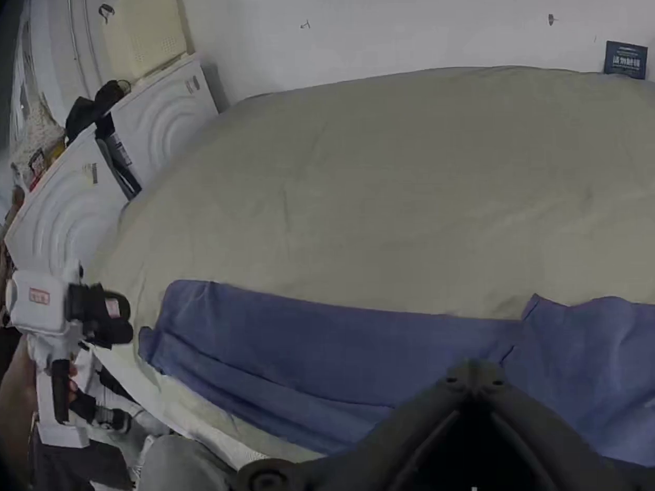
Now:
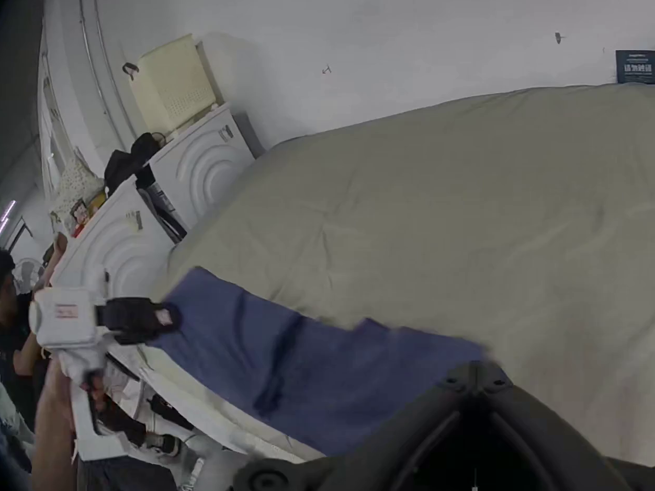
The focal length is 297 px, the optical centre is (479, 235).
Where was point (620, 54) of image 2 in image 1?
[610, 45]
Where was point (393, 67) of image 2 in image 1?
[375, 29]
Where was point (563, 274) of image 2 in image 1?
[547, 254]
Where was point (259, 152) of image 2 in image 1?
[224, 107]
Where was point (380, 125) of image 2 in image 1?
[354, 87]
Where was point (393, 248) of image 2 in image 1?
[360, 212]
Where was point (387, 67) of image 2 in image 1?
[369, 28]
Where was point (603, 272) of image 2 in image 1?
[589, 255]
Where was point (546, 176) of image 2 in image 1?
[530, 152]
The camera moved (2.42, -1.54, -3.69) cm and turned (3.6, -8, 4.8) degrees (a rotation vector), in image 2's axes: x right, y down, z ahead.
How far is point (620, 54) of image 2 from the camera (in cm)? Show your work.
Same point in image 1: (610, 45)
Lens distortion: too large to triangulate
Depth: about 92.6 cm
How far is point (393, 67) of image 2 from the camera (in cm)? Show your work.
Same point in image 1: (375, 29)
Lens distortion: too large to triangulate
Depth: about 106.0 cm
